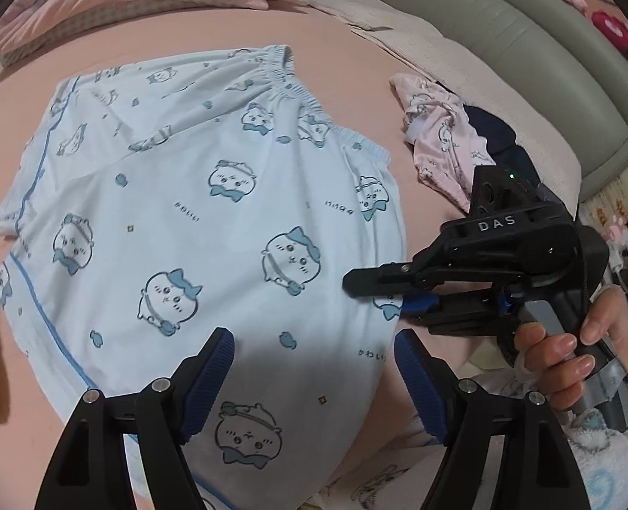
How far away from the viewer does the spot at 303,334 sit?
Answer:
About 14.1 cm
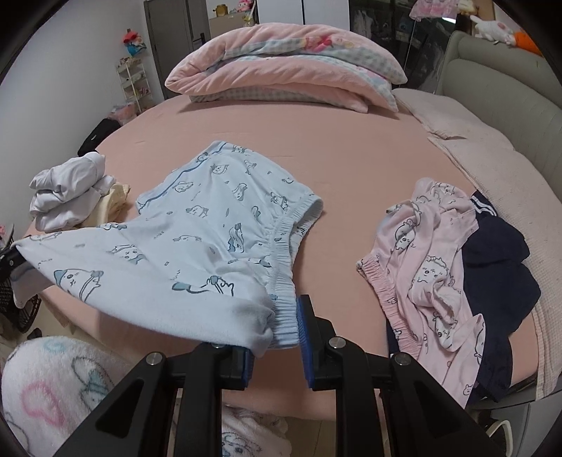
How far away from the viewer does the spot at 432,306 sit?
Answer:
About 15.3 cm
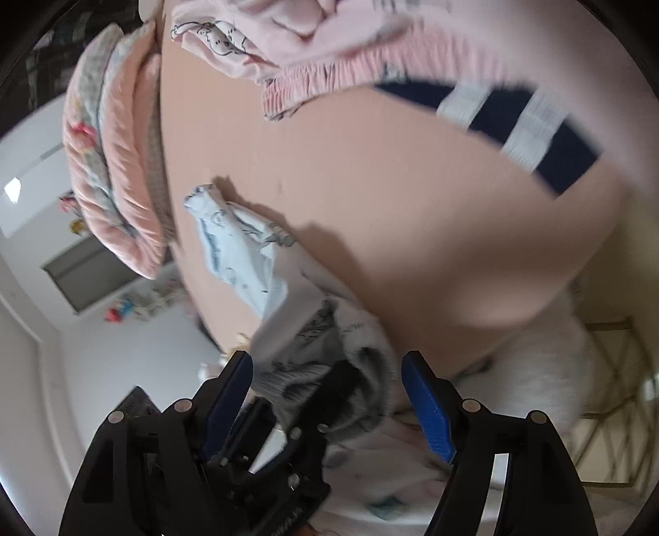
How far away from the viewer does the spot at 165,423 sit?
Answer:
About 6.2 cm
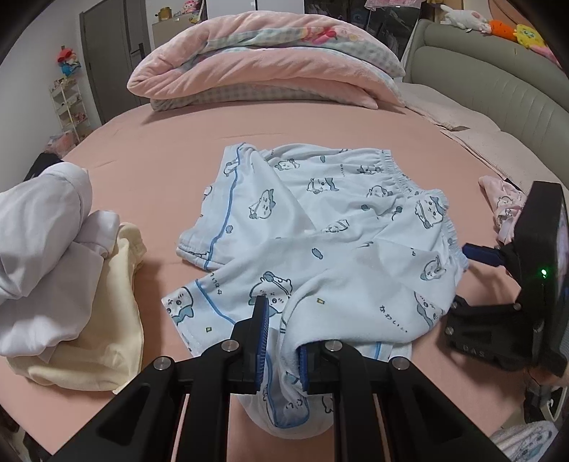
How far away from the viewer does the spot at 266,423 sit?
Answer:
About 10.1 cm
